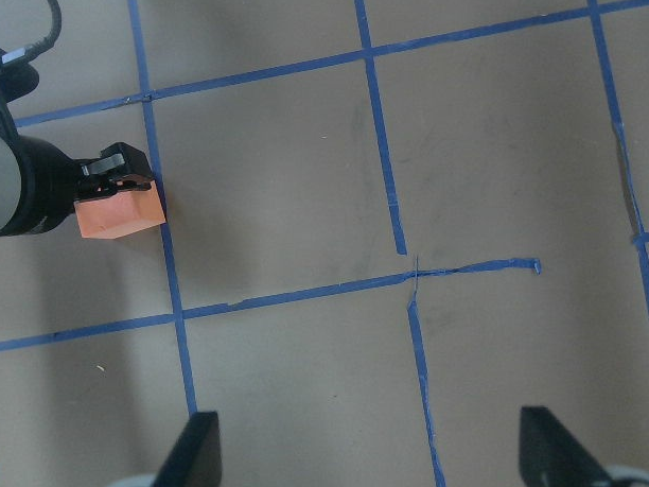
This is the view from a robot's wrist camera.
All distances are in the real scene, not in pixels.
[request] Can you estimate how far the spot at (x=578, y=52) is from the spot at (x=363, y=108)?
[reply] About 222 millimeters.
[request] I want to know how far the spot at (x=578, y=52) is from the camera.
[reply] About 491 millimeters.
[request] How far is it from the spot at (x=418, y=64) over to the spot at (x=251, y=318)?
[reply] About 313 millimeters.
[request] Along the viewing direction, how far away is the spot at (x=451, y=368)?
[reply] About 495 millimeters.
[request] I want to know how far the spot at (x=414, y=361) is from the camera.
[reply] About 498 millimeters.
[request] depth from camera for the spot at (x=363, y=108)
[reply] About 506 millimeters.
